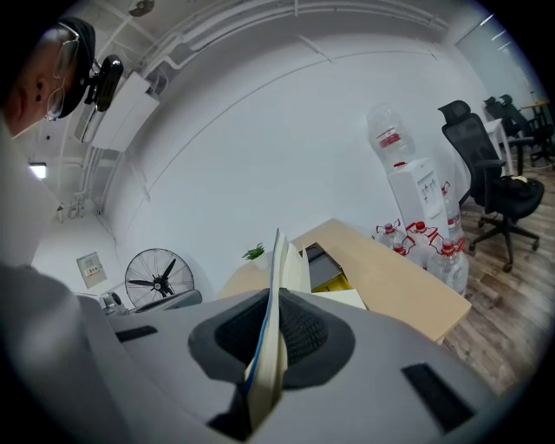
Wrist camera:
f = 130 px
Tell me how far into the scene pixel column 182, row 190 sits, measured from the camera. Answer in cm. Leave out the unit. 113.4
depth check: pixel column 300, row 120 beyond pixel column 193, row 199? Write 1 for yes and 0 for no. 0
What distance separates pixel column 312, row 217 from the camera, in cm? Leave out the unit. 102.6
